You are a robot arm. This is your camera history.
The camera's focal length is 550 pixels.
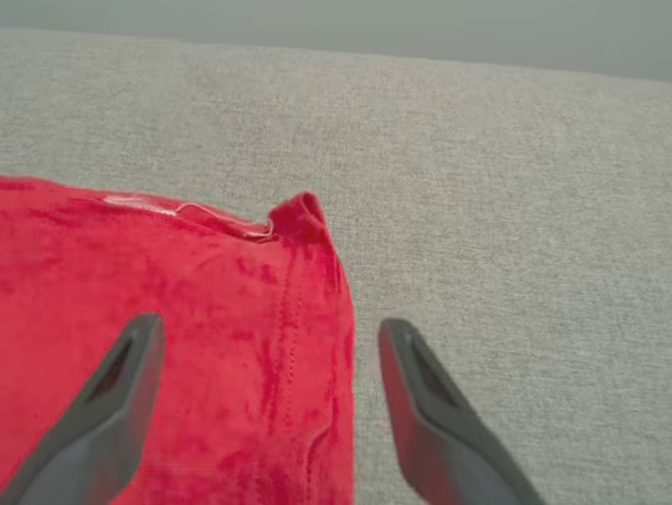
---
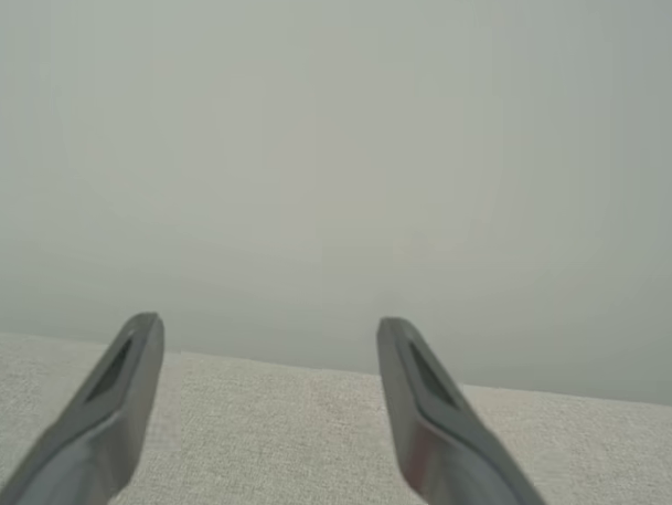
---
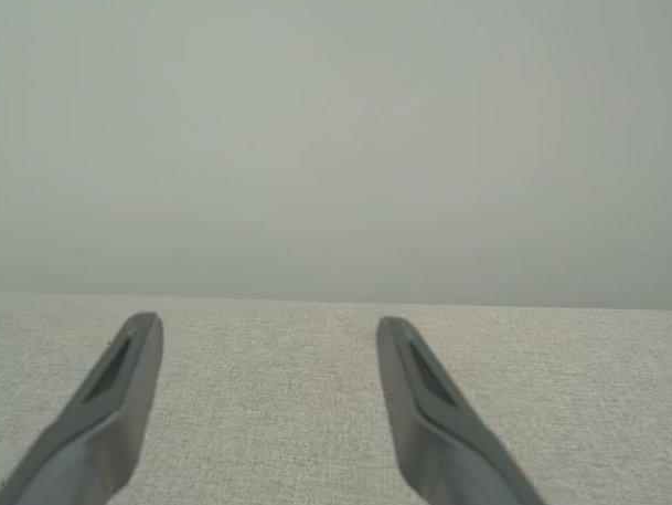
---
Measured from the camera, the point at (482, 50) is 46.5 cm away.
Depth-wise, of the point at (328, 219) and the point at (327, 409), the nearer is the point at (327, 409).
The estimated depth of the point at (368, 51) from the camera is 47.8 cm.
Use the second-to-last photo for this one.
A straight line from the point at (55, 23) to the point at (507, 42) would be 41.5 cm long.
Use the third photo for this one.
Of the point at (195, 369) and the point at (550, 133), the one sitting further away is the point at (550, 133).
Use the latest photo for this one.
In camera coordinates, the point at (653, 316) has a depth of 40.0 cm.
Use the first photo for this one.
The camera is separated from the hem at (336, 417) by 15.7 cm.
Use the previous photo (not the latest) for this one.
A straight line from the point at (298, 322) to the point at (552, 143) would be 28.9 cm long.
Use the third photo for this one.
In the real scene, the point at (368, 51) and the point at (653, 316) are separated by 29.5 cm, point to point.
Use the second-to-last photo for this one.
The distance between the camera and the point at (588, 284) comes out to 52.5 cm.
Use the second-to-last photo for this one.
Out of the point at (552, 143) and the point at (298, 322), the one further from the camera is the point at (298, 322).
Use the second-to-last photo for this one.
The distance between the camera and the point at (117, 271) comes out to 59.5 cm.
